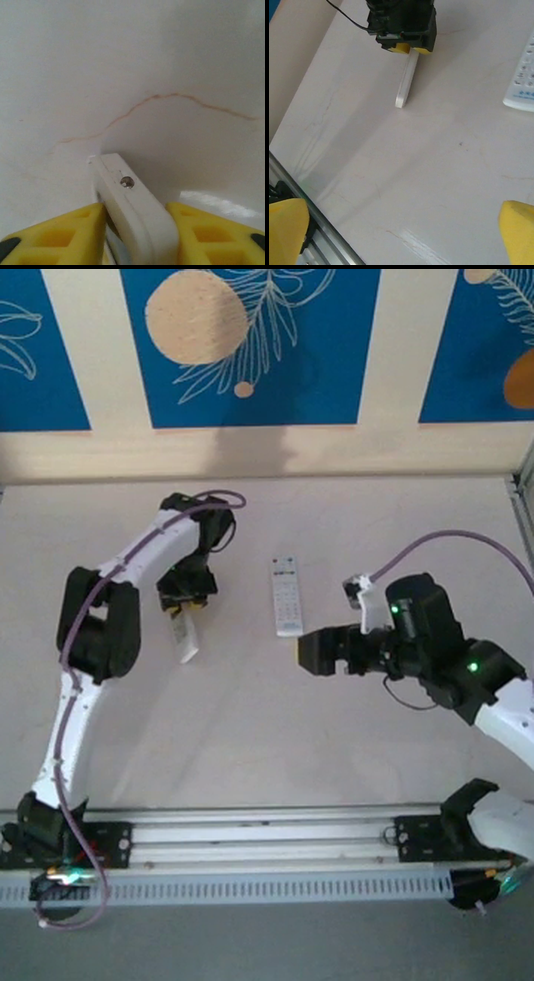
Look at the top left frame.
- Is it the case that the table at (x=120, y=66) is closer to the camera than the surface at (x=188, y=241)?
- no
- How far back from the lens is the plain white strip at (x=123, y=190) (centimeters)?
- 7.9 cm
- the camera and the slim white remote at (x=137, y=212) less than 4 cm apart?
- no
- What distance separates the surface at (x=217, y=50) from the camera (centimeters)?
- 7.5 cm
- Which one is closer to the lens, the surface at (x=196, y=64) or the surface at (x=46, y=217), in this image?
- the surface at (x=196, y=64)
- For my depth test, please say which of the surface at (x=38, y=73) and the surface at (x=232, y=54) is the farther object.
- the surface at (x=38, y=73)
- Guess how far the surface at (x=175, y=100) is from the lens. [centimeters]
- 8.5 cm
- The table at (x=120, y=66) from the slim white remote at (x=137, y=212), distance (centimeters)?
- 5.5 cm
